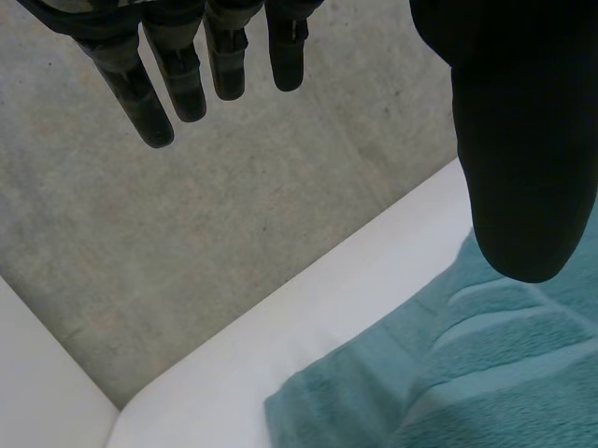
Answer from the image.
### Can you tell how far pixel (x=257, y=423) is from the camera?
A: 26.8 inches B: 3.0 inches C: 13.0 inches D: 6.3 inches
C: 13.0 inches

### Is pixel (x=271, y=155) more than 50 inches from where the picture was taken?
A: No B: Yes
A: No

### The grey wall at (x=188, y=233) is how far from the camera?
A: 23.7 inches B: 39.9 inches C: 14.1 inches
A: 23.7 inches

### distance from camera to pixel (x=210, y=105)?
A: 23.4 inches B: 97.0 inches C: 47.7 inches D: 197.3 inches
A: 23.4 inches

### If I'm looking through this camera, how far away is pixel (x=234, y=316)?
A: 24.7 inches B: 35.8 inches C: 17.1 inches D: 11.8 inches
A: 24.7 inches

### Is pixel (x=21, y=161) less than 30 inches out from the lens?
A: No B: Yes
B: Yes

